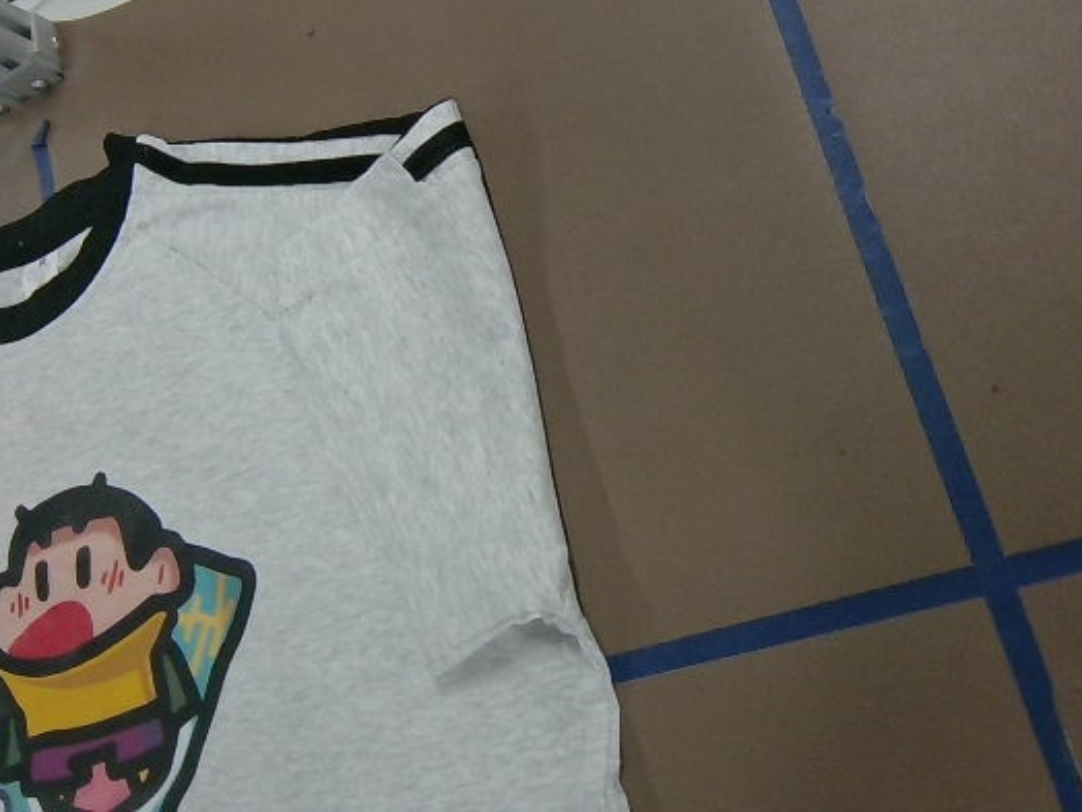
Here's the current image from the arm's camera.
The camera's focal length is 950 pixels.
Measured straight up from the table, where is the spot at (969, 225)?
0.0 in
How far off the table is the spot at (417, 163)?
0.8 in
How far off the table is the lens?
13.9 in
